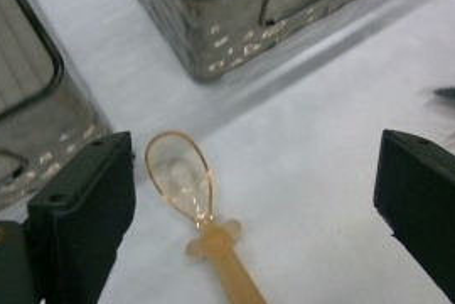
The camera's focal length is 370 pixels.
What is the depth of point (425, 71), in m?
0.206
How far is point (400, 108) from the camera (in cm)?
19.9
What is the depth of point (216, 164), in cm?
18.7
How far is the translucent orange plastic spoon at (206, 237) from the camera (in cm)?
17.2
